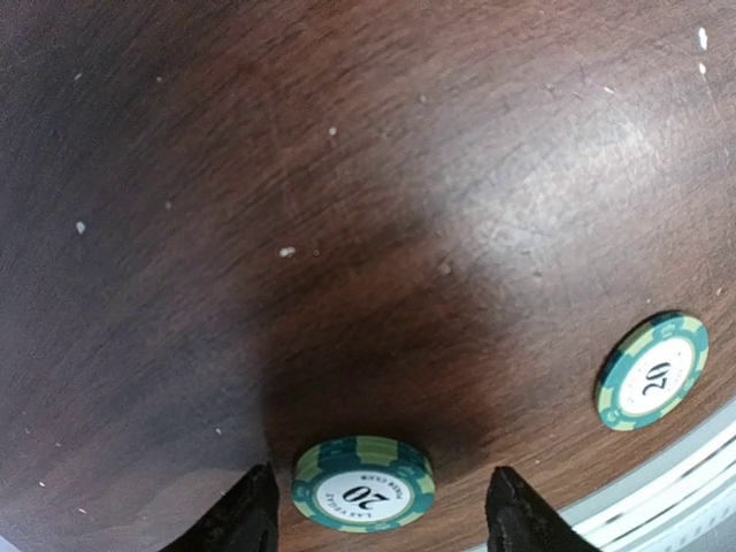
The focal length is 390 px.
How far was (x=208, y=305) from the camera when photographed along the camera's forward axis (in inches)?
2.97

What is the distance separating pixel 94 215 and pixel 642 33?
117mm

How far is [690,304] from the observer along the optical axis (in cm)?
8.0

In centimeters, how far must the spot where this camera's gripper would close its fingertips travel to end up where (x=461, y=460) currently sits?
2.3

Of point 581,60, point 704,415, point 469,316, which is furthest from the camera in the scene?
point 704,415

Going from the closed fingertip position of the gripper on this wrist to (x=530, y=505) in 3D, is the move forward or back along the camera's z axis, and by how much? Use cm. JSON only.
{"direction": "back", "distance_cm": 2.4}

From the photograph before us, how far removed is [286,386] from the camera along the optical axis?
0.085 m

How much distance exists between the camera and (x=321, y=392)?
0.086 meters

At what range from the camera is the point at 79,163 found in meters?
0.061

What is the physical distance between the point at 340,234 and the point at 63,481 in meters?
0.156

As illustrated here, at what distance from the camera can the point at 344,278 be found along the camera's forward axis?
7.4 centimetres

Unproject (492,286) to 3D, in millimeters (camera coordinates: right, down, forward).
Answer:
(23, 0, 76)

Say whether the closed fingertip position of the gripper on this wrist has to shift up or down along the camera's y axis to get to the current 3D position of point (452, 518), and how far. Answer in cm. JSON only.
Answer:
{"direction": "down", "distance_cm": 2.4}

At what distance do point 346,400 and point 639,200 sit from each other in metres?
0.079

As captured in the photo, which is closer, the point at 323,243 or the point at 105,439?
the point at 323,243

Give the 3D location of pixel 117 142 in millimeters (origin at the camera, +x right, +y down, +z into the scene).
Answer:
(-50, -28, 60)

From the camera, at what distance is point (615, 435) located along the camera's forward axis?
10.0 cm

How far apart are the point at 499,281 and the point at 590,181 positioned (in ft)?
0.090

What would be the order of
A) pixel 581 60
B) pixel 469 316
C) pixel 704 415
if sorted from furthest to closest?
pixel 704 415
pixel 469 316
pixel 581 60

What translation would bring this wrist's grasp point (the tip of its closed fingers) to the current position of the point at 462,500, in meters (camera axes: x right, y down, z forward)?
(0.026, 0.014, 0.015)

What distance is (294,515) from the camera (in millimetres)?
110

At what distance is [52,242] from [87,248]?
0.012 metres

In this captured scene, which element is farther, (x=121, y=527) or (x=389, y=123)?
(x=121, y=527)

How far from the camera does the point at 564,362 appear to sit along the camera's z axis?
0.279 ft

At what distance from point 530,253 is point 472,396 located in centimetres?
3.7

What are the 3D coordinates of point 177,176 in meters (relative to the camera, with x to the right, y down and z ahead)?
(-0.037, -0.021, 0.064)
